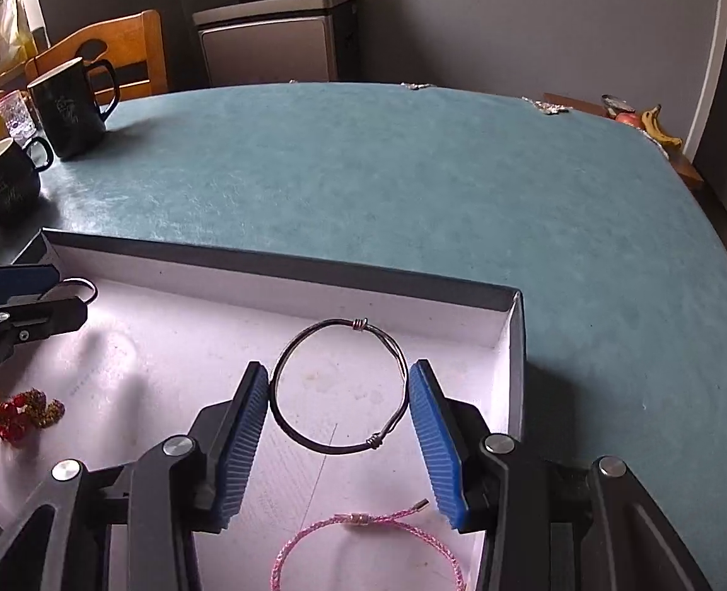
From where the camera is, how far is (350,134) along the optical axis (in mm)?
331

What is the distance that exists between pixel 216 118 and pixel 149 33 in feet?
1.168

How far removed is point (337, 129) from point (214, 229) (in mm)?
162

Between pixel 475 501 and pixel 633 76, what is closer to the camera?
pixel 475 501

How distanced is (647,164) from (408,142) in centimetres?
25.7

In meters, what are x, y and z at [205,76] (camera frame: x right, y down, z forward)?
(-0.463, -0.655, 0.959)

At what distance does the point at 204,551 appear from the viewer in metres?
0.118

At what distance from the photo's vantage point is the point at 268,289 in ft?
0.604

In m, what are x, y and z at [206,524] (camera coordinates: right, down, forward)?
(-0.031, 0.047, 0.065)

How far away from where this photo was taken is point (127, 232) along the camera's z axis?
0.254 metres

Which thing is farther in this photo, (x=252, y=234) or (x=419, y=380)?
(x=252, y=234)

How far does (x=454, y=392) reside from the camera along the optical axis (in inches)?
6.48

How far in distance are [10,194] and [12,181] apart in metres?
0.013

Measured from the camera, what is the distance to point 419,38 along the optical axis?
1.064 metres

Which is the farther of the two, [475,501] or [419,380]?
[419,380]

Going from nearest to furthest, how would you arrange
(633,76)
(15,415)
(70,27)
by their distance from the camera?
(15,415) → (70,27) → (633,76)

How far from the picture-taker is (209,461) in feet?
0.246

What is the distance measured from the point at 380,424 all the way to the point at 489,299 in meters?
0.069

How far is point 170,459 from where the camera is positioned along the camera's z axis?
0.069 metres

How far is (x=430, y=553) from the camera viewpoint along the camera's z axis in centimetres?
12.0

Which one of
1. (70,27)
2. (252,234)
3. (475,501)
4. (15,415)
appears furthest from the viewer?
(70,27)

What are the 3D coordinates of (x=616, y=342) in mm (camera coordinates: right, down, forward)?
(139, 27, 179)

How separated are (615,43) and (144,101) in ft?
4.467
